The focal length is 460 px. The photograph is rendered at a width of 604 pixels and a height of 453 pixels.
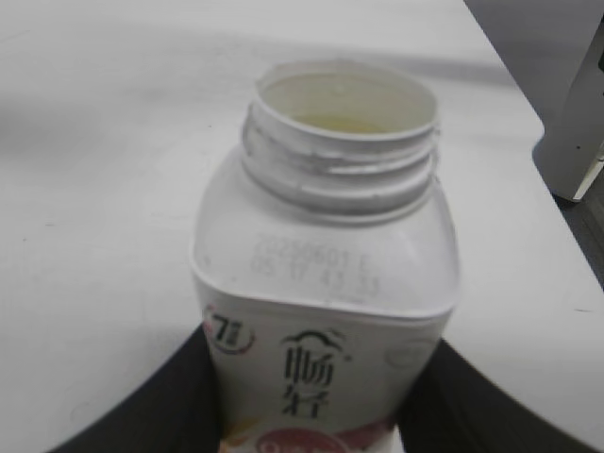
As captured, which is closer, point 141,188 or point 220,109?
point 141,188

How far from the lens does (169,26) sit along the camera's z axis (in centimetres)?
42.7

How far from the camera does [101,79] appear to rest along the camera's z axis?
13.24 inches

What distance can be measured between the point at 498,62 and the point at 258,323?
0.41 m

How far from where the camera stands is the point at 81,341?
171 millimetres

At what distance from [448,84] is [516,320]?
0.24 metres

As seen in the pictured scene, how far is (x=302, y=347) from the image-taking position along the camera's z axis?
8.2 centimetres

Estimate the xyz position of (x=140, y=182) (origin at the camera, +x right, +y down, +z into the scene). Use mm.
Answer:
(-86, -15, 248)

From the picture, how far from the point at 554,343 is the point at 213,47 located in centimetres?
33.6

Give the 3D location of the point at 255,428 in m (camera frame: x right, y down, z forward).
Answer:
(-0.010, 0.045, 0.097)

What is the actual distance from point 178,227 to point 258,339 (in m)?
0.15

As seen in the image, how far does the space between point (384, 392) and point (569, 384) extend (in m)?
0.12

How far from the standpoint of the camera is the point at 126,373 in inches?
6.41

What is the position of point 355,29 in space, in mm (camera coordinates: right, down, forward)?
(53, -179, 461)

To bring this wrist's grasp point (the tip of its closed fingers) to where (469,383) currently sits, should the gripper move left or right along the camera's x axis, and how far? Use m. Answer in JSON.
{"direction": "right", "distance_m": 0.028}

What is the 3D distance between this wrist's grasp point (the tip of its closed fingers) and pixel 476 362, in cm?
8.8

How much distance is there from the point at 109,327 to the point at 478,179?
0.693 ft

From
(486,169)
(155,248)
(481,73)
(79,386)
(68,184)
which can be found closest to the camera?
(79,386)

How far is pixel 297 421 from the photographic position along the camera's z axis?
0.09 m

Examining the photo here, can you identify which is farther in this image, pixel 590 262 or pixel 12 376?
pixel 590 262

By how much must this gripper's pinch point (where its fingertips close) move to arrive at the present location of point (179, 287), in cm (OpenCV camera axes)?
(-5.4, -0.3, 7.5)

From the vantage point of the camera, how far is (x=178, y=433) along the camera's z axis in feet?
0.24

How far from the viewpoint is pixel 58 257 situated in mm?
202

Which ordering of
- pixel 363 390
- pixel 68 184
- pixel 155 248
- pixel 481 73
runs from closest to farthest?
1. pixel 363 390
2. pixel 155 248
3. pixel 68 184
4. pixel 481 73

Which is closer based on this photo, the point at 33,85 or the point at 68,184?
the point at 68,184

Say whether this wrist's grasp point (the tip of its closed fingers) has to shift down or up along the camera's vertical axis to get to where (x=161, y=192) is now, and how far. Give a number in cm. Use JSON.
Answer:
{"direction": "up", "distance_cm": 4.5}

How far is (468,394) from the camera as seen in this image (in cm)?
8.1
